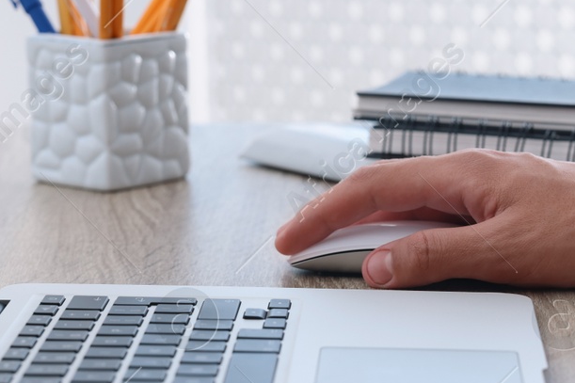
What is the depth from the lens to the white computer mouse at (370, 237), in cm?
77.8
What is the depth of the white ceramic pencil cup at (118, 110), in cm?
99.8
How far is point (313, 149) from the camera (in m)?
1.062
